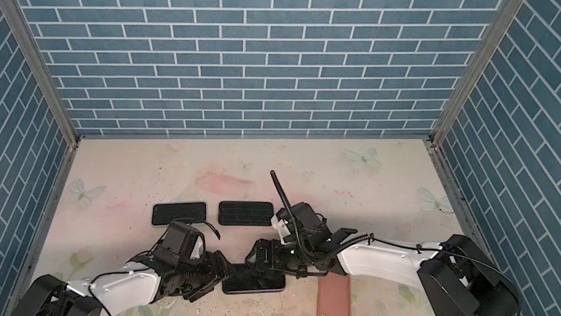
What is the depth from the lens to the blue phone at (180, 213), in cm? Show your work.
Opposite edges: (151, 213), (208, 213)
Real size ≈ 15.5 cm
Apparent size = 208 - 151 = 57 px
Focal length ≈ 380 px
Depth = focal length * real size / apparent size = 380 * 15.5 / 57 = 103.3 cm
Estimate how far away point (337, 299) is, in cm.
90.3
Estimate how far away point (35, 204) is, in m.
1.065
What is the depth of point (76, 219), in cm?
104.3
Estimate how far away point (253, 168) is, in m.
1.159
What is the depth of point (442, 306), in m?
0.491
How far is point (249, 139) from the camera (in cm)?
125.5
